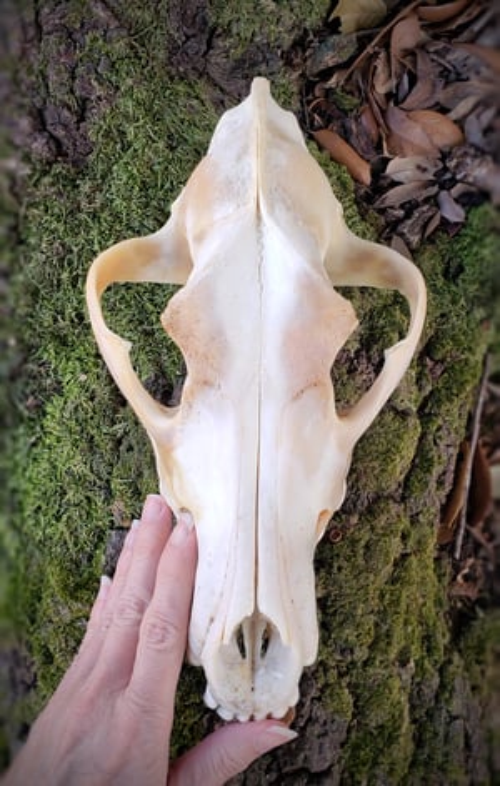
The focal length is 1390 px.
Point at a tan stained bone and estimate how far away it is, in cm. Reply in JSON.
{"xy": [257, 388], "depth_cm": 52.8}
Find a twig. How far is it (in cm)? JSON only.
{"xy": [470, 455], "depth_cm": 65.5}
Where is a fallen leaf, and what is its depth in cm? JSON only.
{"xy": [405, 194], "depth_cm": 66.0}
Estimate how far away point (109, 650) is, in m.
0.574
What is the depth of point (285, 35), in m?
0.656
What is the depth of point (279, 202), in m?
0.530
